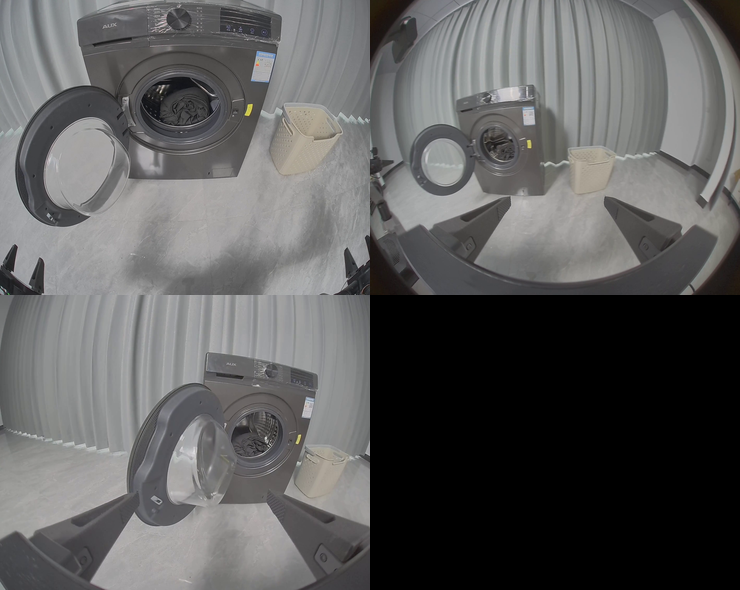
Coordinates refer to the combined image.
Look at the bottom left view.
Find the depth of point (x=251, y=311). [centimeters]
About 69 cm from the camera.
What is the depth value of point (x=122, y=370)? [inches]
Looks like 39 in.
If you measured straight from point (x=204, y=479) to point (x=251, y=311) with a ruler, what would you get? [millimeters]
About 1265 mm.
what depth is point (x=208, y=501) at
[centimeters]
Depth: 33 cm.
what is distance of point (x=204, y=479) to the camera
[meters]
That's 0.33 m.
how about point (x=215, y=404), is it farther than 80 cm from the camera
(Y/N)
N
